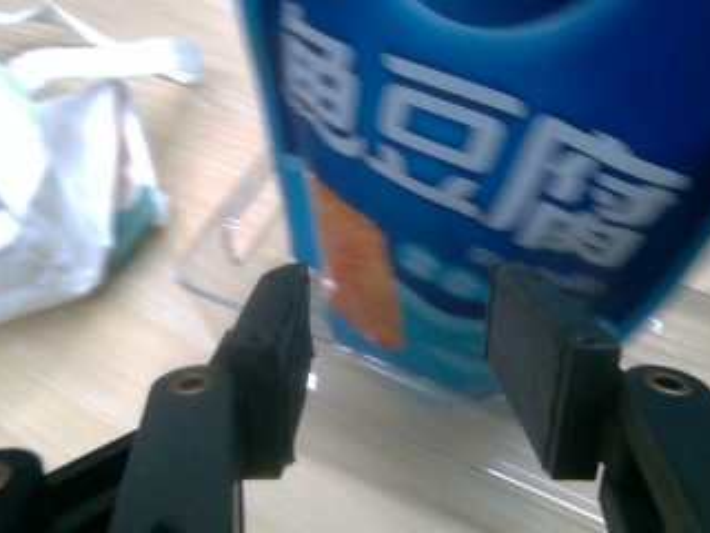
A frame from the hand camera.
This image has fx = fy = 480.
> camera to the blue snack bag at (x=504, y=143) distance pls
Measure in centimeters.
approximately 11.8 cm
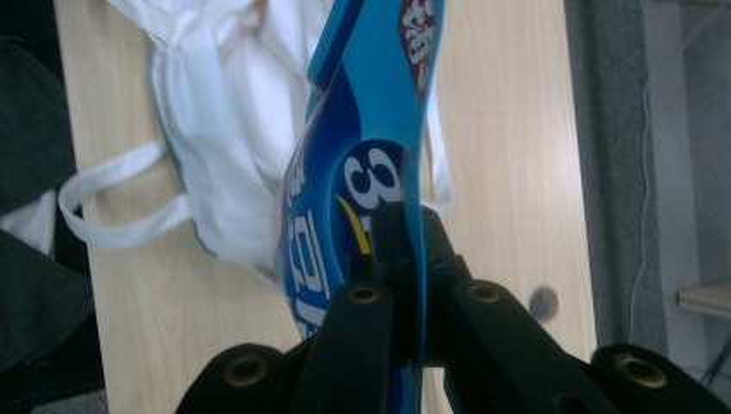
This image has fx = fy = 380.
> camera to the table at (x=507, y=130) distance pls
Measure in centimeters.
approximately 48.6 cm
